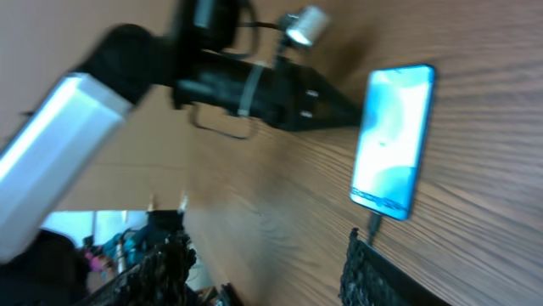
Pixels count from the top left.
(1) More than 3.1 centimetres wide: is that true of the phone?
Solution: Yes
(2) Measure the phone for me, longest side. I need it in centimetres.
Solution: 15.7 centimetres
